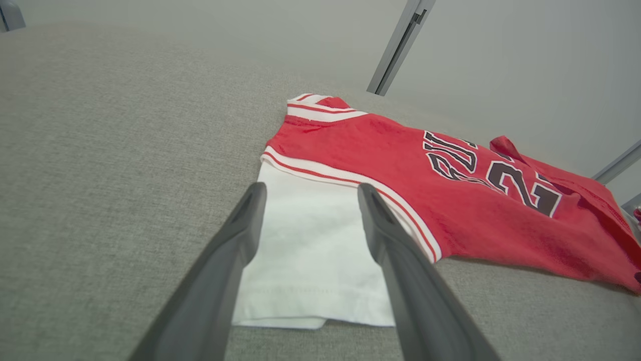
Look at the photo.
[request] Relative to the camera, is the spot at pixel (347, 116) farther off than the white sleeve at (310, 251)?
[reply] Yep
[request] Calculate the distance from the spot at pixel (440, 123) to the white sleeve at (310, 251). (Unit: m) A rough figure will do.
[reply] That's roughly 0.34m.
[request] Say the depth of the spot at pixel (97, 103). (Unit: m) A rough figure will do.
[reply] It's about 0.20m away.
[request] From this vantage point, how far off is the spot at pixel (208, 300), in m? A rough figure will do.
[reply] Roughly 0.06m.
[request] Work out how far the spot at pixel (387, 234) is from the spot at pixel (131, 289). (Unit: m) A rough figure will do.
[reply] Best guess: 0.13m.
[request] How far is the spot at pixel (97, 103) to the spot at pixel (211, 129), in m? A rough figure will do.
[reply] Around 0.10m, point to point.
